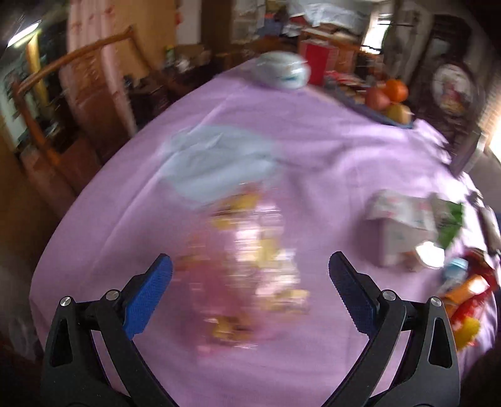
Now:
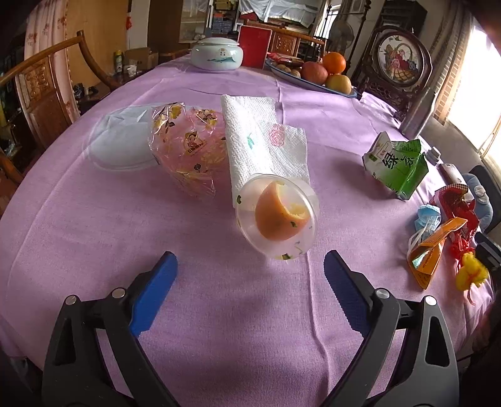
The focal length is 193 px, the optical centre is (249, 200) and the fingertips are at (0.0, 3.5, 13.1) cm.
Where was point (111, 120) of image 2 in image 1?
[182, 142]
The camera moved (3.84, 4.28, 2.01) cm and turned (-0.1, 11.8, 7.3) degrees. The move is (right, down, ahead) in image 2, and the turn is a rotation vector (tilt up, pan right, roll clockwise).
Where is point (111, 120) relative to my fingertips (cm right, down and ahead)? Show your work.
Match in image 1: (182, 142)
Lens distortion: too large to triangulate
Depth ≈ 19.4 cm
Right of the camera ≈ -18.6 cm
Down from the camera ≈ -10.8 cm
From the fingertips = (right, down, depth) − fingertips = (-18.6, -10.8, 19.4) − (0.0, 3.5, 13.1) = (-18.6, -14.3, 6.3) cm
Would the fingertips close on that exact spot? no
